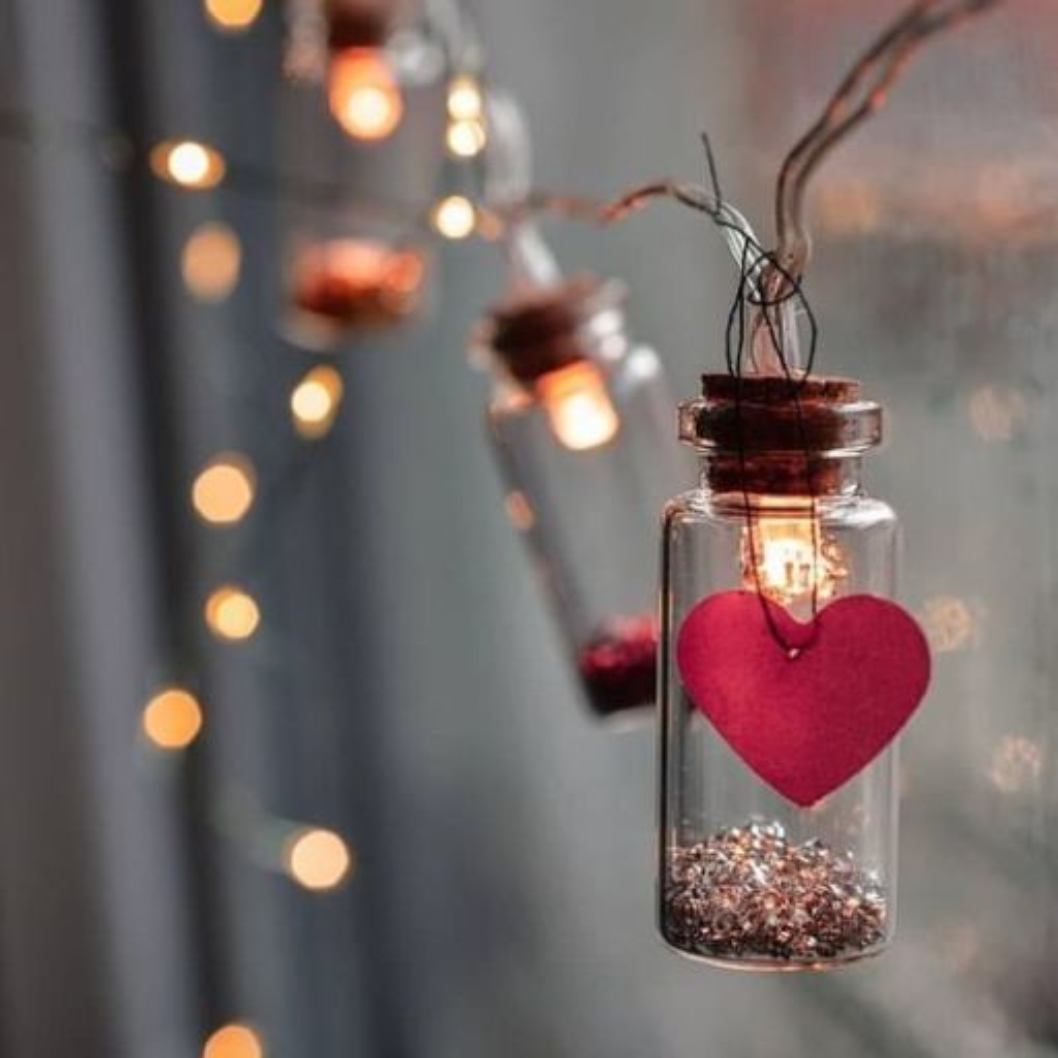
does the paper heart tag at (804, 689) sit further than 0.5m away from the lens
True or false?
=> false
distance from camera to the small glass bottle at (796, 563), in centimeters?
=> Estimated at 24.2cm.
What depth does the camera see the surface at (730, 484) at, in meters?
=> About 0.239m from the camera.
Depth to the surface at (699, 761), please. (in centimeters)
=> It's roughly 26.5cm from the lens.
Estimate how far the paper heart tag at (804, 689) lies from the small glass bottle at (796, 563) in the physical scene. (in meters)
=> roughly 0.013m
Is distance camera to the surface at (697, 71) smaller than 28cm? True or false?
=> false
